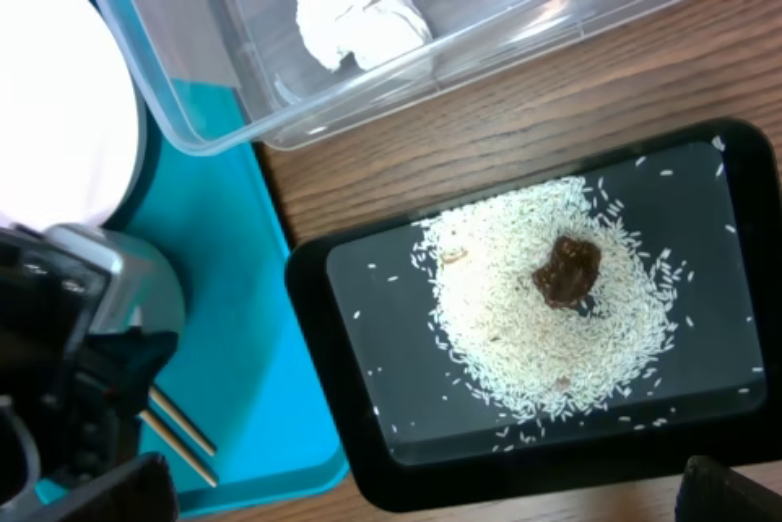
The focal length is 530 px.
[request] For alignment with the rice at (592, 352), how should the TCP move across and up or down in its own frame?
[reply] Aligning the claw with the rice at (592, 352) in the gripper's own frame takes 10.4 cm right and 10.0 cm down.
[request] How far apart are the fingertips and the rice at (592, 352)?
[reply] The distance from the fingertips to the rice at (592, 352) is 25.6 cm.
